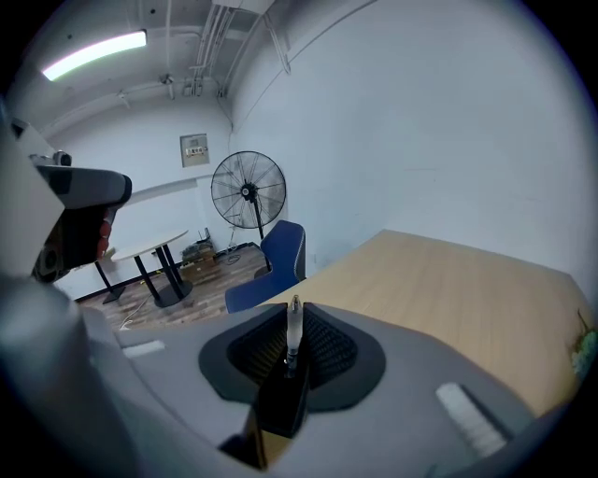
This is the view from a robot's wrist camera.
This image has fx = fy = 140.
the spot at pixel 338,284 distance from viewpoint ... 37 centimetres
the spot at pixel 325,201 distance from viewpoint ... 96 centimetres
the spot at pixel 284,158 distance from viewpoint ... 117 centimetres
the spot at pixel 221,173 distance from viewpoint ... 121 centimetres
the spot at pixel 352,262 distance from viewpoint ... 45 centimetres
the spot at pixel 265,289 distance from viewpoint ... 85 centimetres
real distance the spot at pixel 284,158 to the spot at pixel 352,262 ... 110 centimetres
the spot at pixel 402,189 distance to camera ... 56 centimetres
